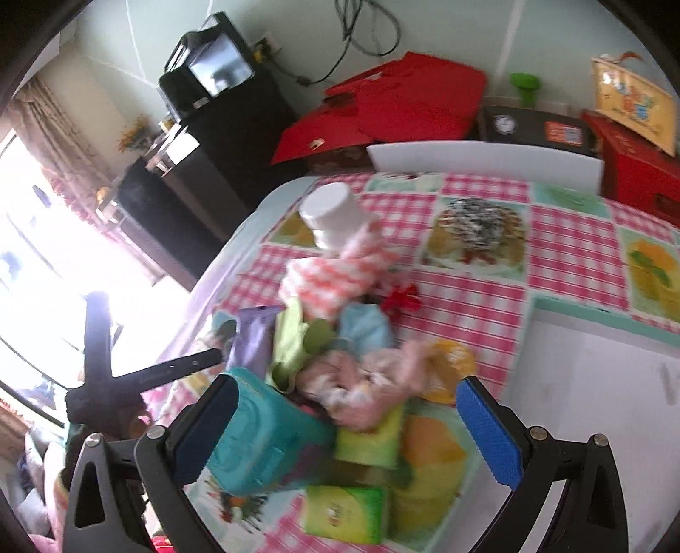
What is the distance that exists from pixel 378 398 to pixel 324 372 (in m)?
0.048

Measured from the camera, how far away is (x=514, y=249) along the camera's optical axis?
223 mm

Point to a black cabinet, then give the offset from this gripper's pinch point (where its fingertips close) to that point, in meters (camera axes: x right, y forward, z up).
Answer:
(220, 140), offset (-0.312, 0.384, 0.436)

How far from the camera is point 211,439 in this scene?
0.075m

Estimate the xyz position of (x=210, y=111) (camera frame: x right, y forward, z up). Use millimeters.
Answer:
(-333, 459, 469)

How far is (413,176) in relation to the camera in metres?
0.349

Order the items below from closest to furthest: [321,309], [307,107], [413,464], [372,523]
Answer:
[372,523] → [413,464] → [321,309] → [307,107]

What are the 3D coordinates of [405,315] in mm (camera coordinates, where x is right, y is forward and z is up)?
(56, 238, -14)

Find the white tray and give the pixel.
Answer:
(595, 383)

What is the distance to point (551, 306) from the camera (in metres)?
0.155

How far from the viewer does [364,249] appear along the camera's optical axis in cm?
22.1

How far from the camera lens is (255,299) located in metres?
0.335

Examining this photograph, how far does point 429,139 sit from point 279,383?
40.5 centimetres

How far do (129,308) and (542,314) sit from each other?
2.604 m

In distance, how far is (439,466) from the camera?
6.02 inches

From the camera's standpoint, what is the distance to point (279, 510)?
0.171m

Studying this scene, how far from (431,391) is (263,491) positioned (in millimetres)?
139

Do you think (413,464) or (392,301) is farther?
(392,301)
